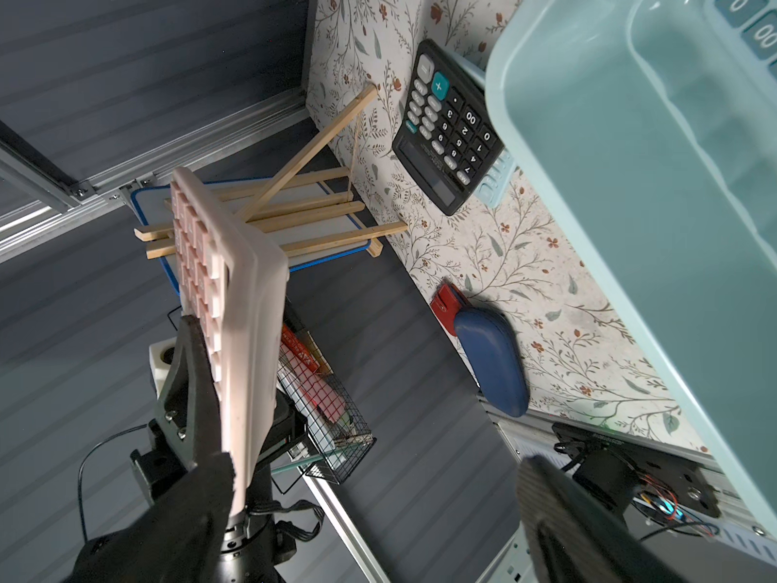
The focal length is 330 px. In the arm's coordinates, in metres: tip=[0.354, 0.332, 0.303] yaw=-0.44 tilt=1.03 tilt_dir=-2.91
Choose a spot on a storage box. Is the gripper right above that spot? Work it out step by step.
Storage box: pixel (683, 228)
Where the gripper would land: (775, 111)
Offset right in the image ≈ 0.011 m (as if seen from straight overhead; perspective puts the point's pixel left of the landing spot)
Offset up in the image ≈ -0.035 m
Image right, in the arm's axes = (cos(yaw), sin(yaw)) = (cos(-0.44), sin(-0.44)) = (0.905, -0.426)
Image up, in the arm's axes = (-sin(yaw), cos(yaw)) = (0.426, 0.905)
Move = offset right × image right + offset up × image up = 0.011 × (0.905, -0.426) + (-0.035) × (0.426, 0.905) = (-0.005, -0.036) m
New position = tip + move = (0.354, 0.332) + (-0.005, -0.036) = (0.349, 0.296) m
Length of the move = √((-0.005)² + (-0.036)²) = 0.036 m
Lined up (within 0.02 m)? 0.036 ≥ 0.02, so no
